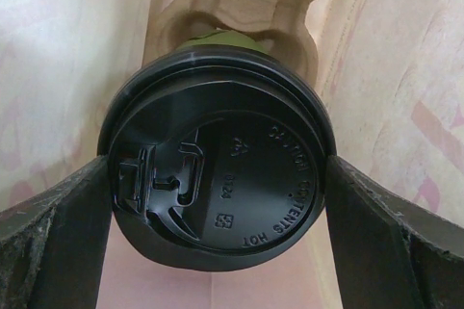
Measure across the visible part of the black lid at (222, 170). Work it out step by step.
Real size ≈ 8.2 cm
Opposite edges: (190, 47), (247, 266)
Size in pixels = √((247 − 190)² + (266 − 47)²) = 226 px
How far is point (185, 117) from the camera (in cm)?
13.5
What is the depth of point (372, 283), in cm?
9.8
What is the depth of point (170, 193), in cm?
14.3
